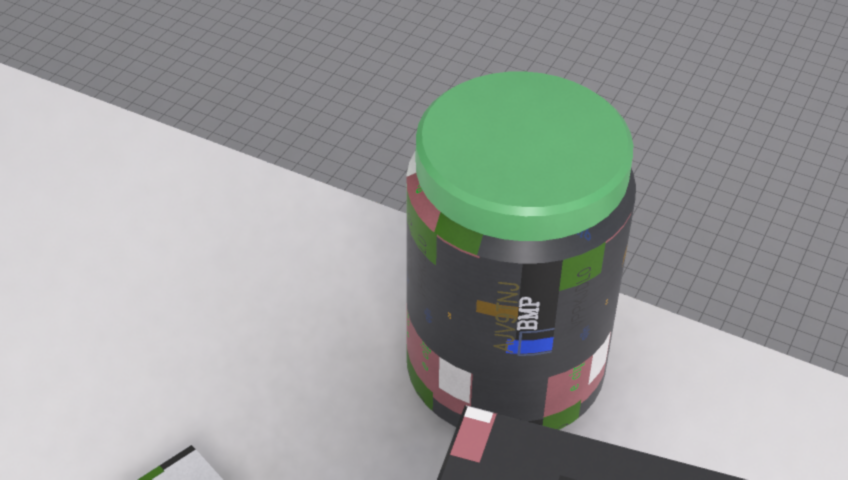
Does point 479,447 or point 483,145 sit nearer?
point 479,447

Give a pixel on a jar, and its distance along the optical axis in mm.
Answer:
[516,247], 418 mm

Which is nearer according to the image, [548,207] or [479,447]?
[479,447]

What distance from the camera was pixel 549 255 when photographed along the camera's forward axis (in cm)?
41.9

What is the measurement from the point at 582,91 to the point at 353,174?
1102 mm

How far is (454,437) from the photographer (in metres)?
0.23

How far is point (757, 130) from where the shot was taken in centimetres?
160.2

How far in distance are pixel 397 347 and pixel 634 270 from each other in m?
0.94

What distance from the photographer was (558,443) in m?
0.23

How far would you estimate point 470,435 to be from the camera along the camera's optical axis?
9.04 inches

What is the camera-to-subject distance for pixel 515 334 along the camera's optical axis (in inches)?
17.43

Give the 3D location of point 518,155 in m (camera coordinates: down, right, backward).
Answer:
(-0.027, 0.030, -0.424)

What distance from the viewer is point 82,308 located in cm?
53.6

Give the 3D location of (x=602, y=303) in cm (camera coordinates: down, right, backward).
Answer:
(2.2, 6.1, -45.0)

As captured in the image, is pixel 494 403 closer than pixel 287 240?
Yes

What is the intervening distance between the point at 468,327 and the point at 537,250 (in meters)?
0.04

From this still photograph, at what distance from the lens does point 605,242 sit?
1.396ft
